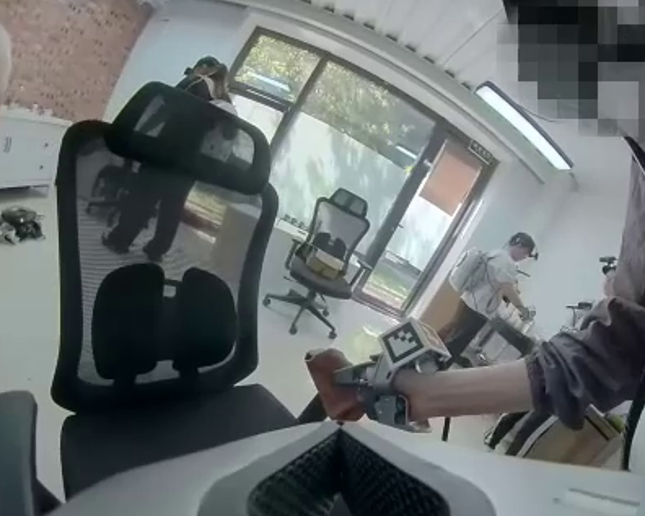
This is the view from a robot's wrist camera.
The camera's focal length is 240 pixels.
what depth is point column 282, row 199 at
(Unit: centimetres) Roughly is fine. 307 centimetres
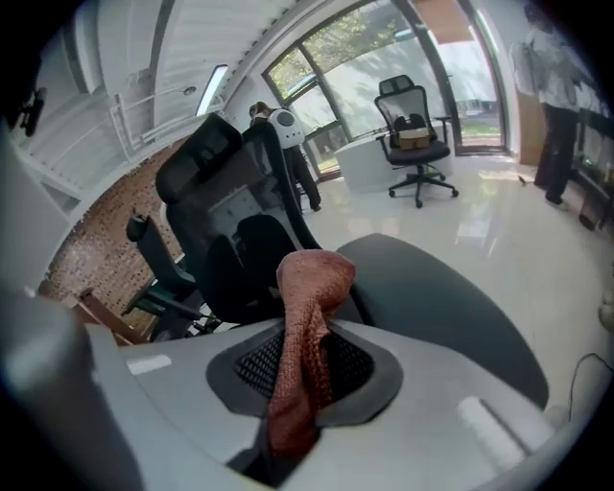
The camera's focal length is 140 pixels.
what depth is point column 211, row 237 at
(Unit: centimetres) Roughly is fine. 41 centimetres
